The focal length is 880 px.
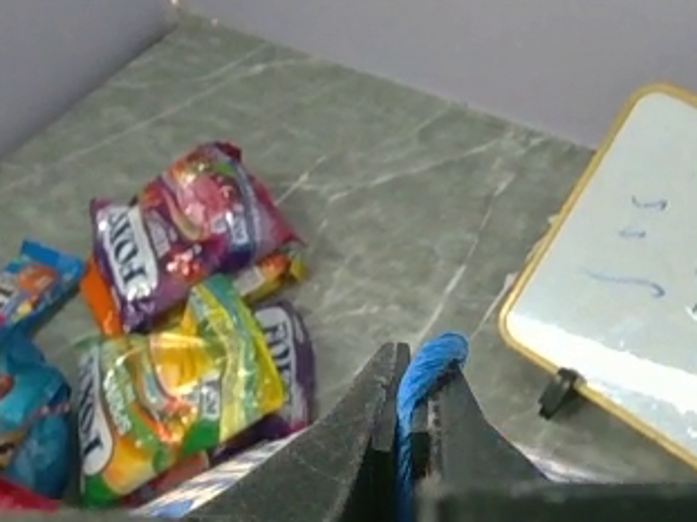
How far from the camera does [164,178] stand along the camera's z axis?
0.722 m

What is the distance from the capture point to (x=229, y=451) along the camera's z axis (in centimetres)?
59.0

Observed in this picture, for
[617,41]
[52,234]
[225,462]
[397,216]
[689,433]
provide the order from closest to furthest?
[689,433] → [225,462] → [617,41] → [397,216] → [52,234]

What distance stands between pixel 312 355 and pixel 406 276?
0.100 meters

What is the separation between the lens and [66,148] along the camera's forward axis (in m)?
0.882

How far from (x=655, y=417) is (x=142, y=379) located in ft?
1.091

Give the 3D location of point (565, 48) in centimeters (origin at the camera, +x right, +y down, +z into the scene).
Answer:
(17.9, -17.6, 71.1)

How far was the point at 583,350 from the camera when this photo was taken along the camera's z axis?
1.893 ft

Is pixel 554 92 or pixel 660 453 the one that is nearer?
pixel 660 453

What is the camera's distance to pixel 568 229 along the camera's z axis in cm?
60.3

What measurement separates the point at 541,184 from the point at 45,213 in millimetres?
442

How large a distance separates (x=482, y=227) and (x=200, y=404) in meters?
0.277

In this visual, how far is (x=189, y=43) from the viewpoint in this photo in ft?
3.167

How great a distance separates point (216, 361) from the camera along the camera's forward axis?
1.930 feet

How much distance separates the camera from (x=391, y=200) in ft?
2.492

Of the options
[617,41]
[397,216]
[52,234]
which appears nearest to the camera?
[617,41]

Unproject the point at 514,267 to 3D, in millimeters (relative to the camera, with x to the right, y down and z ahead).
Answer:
(131, 5, 688)

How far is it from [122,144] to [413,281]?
0.342 metres

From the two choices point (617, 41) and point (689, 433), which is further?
point (617, 41)

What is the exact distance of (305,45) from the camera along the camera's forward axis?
927 mm

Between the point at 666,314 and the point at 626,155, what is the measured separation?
4.55 inches

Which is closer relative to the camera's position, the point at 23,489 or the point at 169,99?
the point at 23,489

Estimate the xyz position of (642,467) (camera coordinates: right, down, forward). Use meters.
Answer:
(0.192, 0.135, 0.558)
